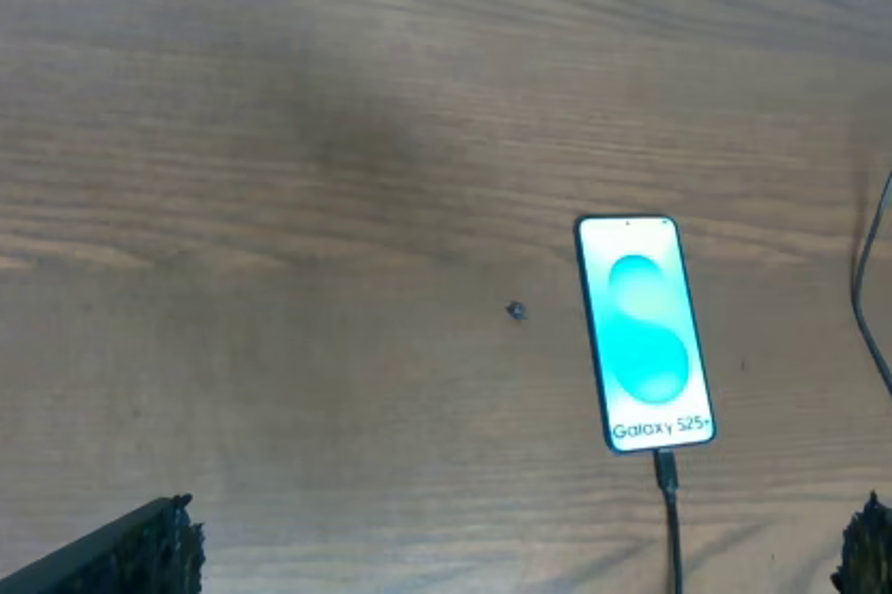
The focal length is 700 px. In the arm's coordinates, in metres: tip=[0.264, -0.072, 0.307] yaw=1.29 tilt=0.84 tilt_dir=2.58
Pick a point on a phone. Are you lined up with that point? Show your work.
Phone: pixel (637, 297)
Where the gripper would land if lowered vertically: (350, 540)
Error right in the image ~ 0.173 m
Error up in the image ~ 0.158 m
Image right, in the arm's axes = (cos(yaw), sin(yaw)) = (cos(1.29), sin(1.29)) = (0.277, 0.961)
Image up, in the arm's axes = (-sin(yaw), cos(yaw)) = (-0.961, 0.277)
Move = error right * image right + error up * image up = 0.173 * (0.277, 0.961) + 0.158 * (-0.961, 0.277) = (-0.104, 0.210) m
Goal = tip + move = (0.264, -0.072) + (-0.104, 0.210) = (0.160, 0.138) m
Distance to move = sqrt((-0.104)**2 + 0.210**2) = 0.234 m
Lined up (within 0.02 m)? 0.234 >= 0.02, so no
